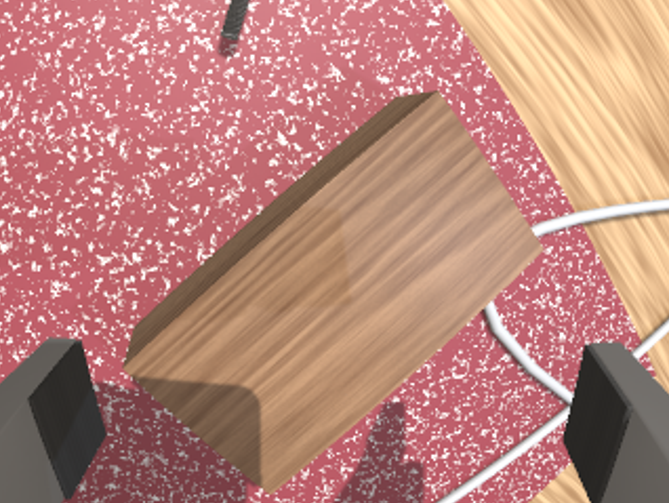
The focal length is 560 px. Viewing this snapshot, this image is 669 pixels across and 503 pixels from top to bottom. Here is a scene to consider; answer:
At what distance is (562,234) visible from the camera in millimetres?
175

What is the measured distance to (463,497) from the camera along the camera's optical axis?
7.43 inches

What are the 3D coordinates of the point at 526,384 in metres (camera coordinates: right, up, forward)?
(0.068, -0.047, 0.184)

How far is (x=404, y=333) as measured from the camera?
0.136m

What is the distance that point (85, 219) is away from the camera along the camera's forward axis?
0.138 metres

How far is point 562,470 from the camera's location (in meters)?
0.199

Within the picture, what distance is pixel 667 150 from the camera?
18.3cm

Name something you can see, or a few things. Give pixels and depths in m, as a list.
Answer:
- block [335, 291]: 0.129 m

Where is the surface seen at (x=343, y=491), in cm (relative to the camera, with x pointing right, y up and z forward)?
(0.3, -8.1, 17.5)

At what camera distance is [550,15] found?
0.526 feet

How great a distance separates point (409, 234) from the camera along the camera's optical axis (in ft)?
0.428

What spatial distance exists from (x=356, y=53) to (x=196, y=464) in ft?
0.428
